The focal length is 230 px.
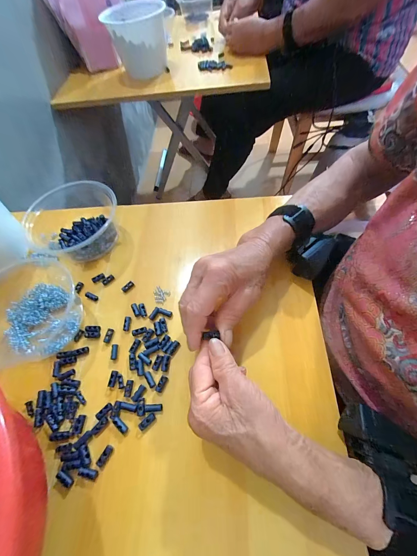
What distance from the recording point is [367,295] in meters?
0.244

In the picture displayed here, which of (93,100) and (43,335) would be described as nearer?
(43,335)

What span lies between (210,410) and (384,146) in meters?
0.320

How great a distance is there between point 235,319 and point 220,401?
0.256 ft

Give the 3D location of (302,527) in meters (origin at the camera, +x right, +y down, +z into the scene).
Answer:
(0.085, 0.225, 0.194)

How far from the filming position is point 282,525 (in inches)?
7.71

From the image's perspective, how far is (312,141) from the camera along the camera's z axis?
0.848 m

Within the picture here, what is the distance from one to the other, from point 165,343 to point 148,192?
1.282 meters

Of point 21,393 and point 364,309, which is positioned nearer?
point 364,309

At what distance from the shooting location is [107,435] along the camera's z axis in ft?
0.798

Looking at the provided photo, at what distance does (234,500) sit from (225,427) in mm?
98

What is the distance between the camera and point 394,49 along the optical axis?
2.025ft

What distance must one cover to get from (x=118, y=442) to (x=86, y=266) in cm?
24.9

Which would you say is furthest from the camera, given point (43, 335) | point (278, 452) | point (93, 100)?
point (93, 100)

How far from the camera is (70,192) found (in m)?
1.027

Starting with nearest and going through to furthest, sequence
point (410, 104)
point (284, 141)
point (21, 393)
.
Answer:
point (410, 104) < point (21, 393) < point (284, 141)

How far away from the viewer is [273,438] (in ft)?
0.545

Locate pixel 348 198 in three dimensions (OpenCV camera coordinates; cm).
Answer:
(18.8, -10.5, 30.4)

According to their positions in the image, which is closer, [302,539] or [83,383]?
[302,539]

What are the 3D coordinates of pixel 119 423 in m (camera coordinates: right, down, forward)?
(-0.096, 0.158, 0.245)

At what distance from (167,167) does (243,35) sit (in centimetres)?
60.7

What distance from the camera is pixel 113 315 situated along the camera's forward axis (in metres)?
0.316

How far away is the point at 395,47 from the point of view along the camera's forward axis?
0.614 m
